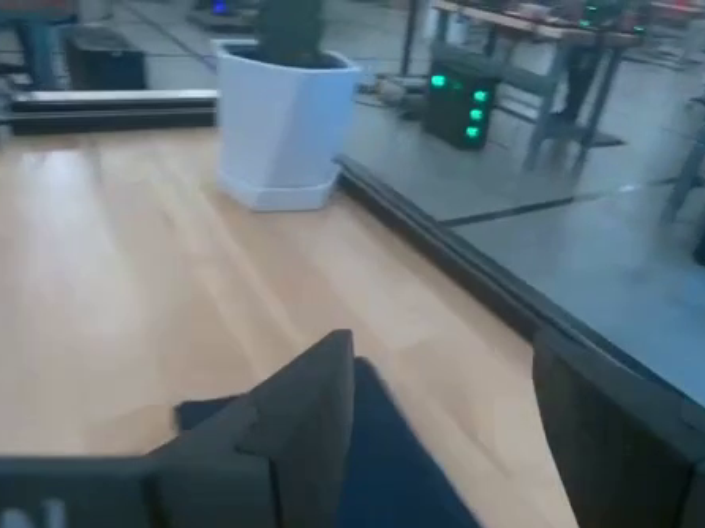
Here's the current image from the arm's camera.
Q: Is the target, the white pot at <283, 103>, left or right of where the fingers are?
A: Left.
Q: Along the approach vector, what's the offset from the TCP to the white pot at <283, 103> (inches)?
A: 15.3 in.
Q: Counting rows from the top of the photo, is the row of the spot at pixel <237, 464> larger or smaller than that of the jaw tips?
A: Larger.
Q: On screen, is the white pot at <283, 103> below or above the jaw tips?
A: Above.
